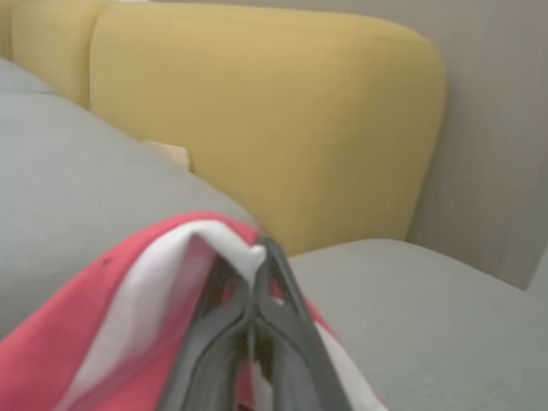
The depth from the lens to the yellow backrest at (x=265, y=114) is 77.3 cm.
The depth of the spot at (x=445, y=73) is 80.0 cm.
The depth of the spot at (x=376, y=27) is 70.9 cm.
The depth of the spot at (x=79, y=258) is 52.9 cm.
